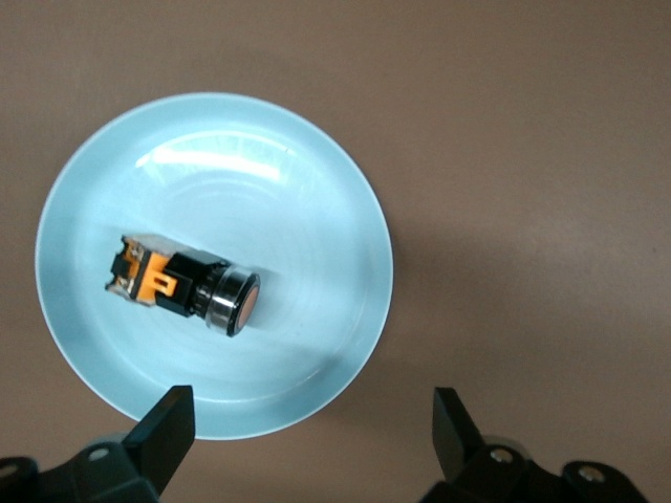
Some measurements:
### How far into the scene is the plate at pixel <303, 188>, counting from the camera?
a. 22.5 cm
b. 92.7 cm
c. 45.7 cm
a. 22.5 cm

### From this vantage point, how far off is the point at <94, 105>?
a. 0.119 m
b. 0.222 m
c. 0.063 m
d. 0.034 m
b. 0.222 m

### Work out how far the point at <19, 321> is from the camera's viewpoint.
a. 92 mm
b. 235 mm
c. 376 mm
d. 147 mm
b. 235 mm

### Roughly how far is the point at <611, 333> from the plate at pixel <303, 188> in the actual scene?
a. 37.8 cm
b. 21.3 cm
b. 21.3 cm

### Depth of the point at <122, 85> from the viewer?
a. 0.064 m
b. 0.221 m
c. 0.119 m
b. 0.221 m

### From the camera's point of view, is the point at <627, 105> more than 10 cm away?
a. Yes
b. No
a. Yes

